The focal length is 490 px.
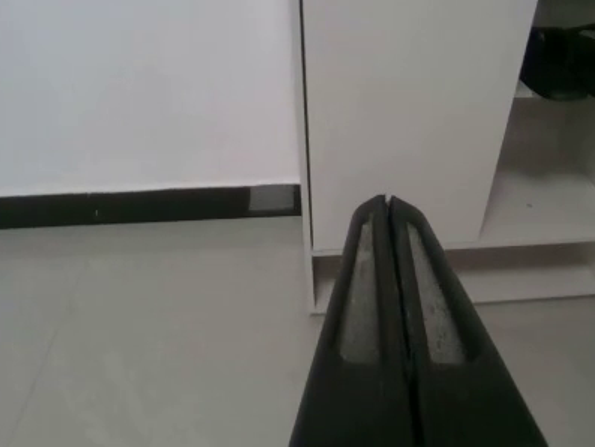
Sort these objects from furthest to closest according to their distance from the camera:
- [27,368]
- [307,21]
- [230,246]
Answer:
1. [230,246]
2. [27,368]
3. [307,21]

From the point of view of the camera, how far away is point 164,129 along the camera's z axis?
0.781 metres

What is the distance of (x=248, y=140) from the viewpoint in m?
0.793

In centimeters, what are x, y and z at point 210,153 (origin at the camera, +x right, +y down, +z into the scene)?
(-13.5, -11.1, 80.7)

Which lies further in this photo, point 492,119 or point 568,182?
point 568,182

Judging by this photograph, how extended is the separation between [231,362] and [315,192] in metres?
0.271

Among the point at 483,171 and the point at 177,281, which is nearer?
the point at 483,171

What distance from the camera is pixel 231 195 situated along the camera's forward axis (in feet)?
2.785

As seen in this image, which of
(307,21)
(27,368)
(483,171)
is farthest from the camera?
(27,368)

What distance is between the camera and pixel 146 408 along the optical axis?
63.0cm

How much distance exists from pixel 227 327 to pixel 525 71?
517 millimetres

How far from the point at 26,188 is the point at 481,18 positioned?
0.741 meters

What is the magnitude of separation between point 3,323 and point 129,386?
23.7cm

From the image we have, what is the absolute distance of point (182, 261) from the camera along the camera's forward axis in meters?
0.811

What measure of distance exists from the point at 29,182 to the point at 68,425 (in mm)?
407

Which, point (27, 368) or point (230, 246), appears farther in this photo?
point (230, 246)

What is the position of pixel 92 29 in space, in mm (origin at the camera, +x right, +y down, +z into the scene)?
(-269, -257, 686)

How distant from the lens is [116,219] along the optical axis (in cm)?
87.8

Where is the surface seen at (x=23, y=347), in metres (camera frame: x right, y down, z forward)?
(-0.375, 0.171, 0.713)

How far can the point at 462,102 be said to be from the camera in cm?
48.7

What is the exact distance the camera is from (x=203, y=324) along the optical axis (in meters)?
0.716

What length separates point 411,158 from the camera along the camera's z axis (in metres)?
0.528

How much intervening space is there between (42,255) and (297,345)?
0.461 meters
